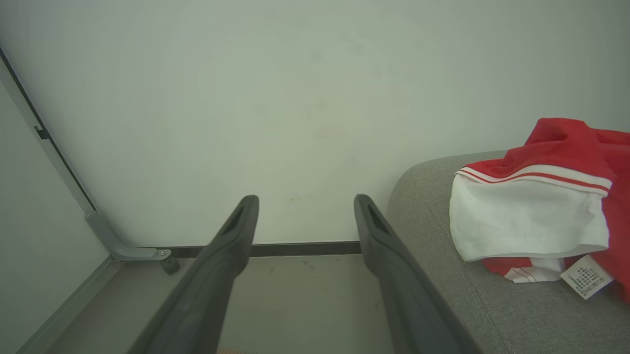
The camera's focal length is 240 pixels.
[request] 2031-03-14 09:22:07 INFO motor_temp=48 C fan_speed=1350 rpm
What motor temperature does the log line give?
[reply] 48 C
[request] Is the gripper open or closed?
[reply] The gripper is open, with a gap between its fingertips.
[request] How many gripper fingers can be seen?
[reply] Two fingers
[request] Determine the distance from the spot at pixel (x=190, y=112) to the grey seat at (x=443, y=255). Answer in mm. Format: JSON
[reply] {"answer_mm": 590}
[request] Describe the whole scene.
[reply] A dark gripper points toward a plain pale wall with a dark strip along its base. On the right, a red and white piece of fabric with a white tag lies on a grey upholstered surface. On the left, there is a pale panel with a grey metal piece at its bottom corner.
